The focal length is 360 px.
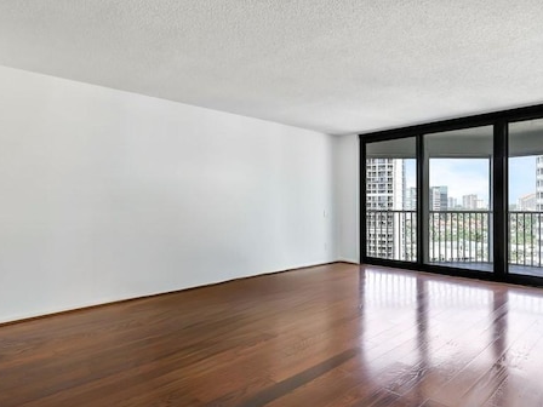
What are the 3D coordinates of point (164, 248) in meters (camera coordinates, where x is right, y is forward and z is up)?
(-1.29, 4.49, -0.56)

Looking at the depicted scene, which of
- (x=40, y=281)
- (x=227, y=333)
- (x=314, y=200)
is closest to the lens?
(x=227, y=333)

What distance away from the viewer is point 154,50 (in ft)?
9.92

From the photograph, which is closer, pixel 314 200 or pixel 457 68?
pixel 457 68

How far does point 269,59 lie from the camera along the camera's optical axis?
3.16 meters

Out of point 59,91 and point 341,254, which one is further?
point 341,254

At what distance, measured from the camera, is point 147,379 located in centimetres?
229

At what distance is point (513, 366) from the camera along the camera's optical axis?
2.27 metres

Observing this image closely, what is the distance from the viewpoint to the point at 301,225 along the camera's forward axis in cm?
611

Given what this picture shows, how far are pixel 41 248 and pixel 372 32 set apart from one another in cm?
355

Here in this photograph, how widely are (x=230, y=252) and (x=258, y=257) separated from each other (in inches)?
20.7

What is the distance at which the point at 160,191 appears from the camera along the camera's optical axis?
14.6 feet

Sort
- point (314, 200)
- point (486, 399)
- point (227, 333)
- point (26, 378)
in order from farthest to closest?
point (314, 200), point (227, 333), point (26, 378), point (486, 399)

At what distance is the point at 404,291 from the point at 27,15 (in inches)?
170

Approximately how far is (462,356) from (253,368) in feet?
4.76

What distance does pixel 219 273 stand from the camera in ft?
16.5

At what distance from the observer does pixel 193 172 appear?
4.75 m

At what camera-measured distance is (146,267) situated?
4.34m

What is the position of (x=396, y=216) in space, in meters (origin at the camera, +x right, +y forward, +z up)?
(2.31, 6.50, -0.24)

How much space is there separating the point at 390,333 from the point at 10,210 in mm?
3571

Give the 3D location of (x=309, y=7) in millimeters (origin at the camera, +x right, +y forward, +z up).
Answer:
(246, 2292, 1232)

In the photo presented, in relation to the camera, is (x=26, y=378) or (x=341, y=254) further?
(x=341, y=254)

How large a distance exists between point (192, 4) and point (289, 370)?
240cm
